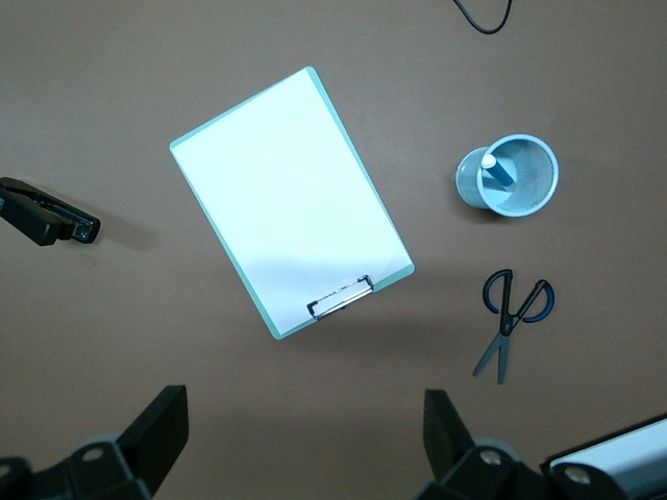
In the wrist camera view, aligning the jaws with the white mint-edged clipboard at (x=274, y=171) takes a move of seven centimetres left and twelve centimetres up.
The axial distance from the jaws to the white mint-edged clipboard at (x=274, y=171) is forty centimetres.
